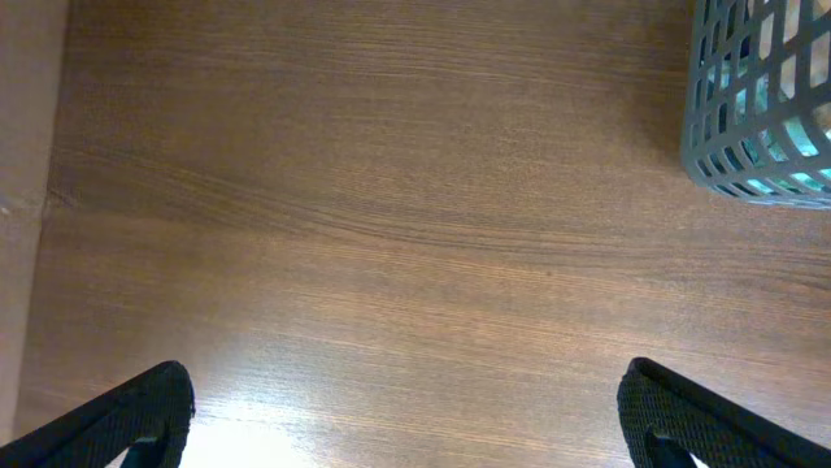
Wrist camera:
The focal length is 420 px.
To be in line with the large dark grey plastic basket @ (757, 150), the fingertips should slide 0.205 meters to the right.
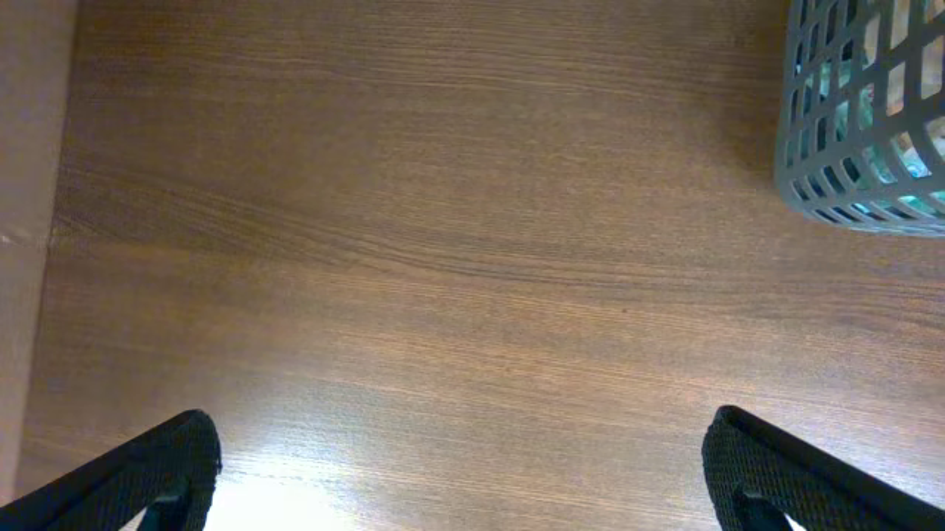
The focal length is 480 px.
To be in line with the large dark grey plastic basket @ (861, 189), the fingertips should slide 0.213 meters to the right.
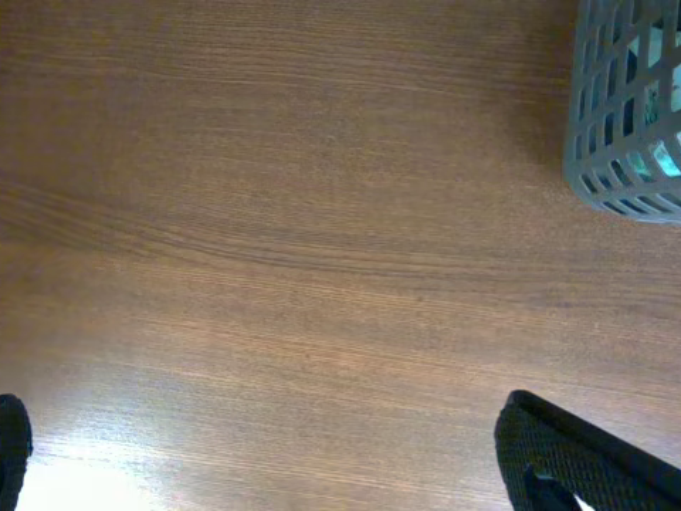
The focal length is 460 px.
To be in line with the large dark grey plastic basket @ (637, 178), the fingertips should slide 0.212 meters to the right.
